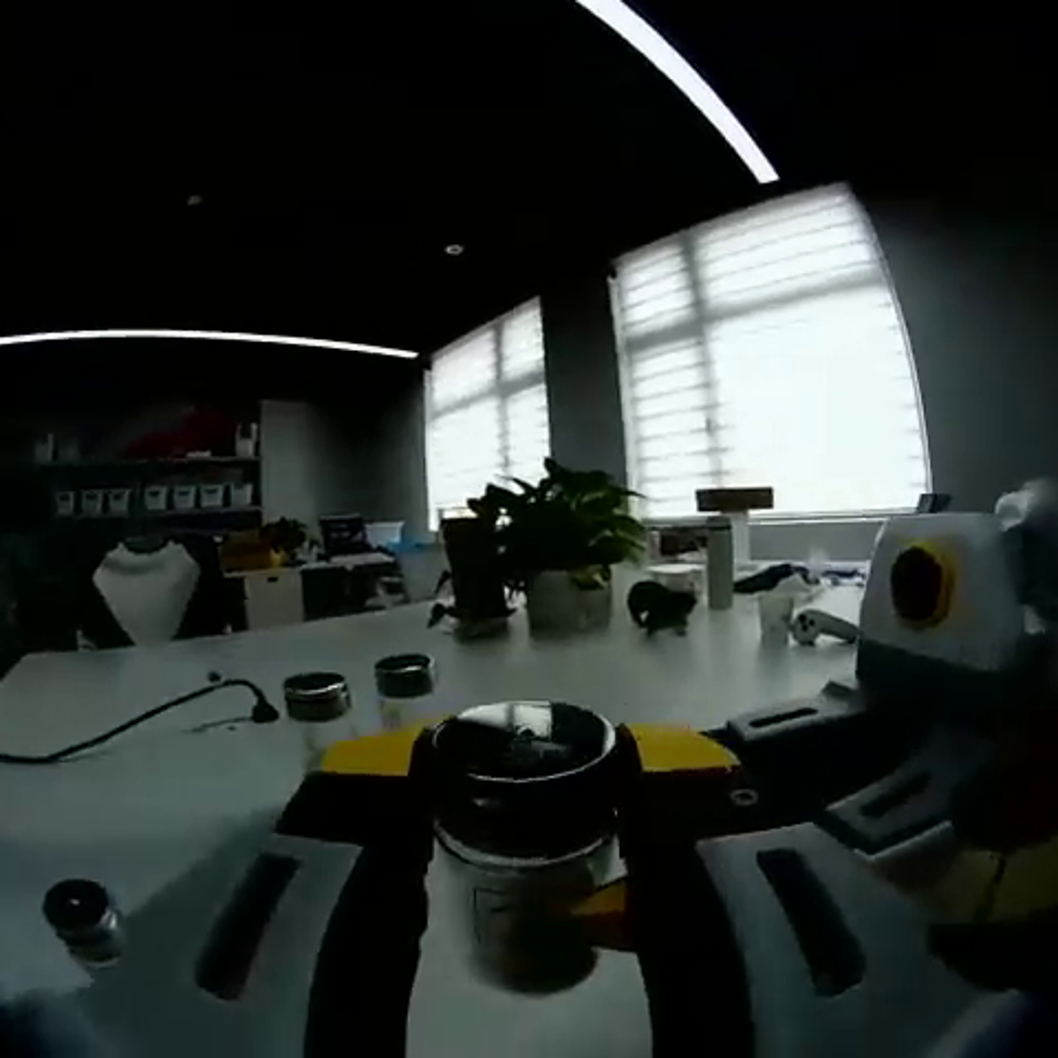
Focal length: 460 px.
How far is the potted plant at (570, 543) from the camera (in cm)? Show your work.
Real size ≈ 33.0 cm
Opposite edges: (542, 481), (606, 622)
Size in pixels = √((606 − 542)² + (622 − 481)²) = 155 px
Depth = focal length × real size / size in pixels = 460 × 33.0 / 155 = 97.9 cm
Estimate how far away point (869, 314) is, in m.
1.575
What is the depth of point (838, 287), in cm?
166.9
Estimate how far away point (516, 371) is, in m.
3.439
